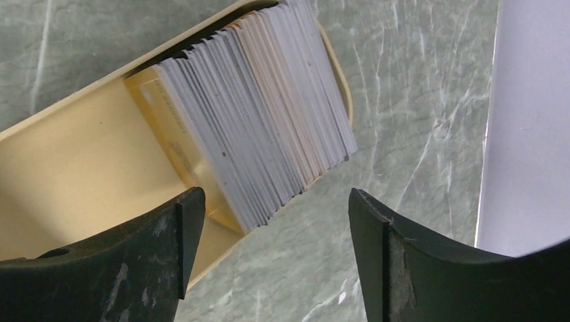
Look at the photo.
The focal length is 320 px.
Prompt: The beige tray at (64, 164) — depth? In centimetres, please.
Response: 16.0 cm.

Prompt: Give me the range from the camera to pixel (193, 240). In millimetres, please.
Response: 137 mm.

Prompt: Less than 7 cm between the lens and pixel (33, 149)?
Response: Nope.

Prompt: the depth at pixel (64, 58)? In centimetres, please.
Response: 15.5 cm.

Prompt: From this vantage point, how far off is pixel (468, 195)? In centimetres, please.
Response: 34.9 cm.

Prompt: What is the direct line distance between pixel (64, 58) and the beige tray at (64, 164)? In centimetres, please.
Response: 5.2 cm.

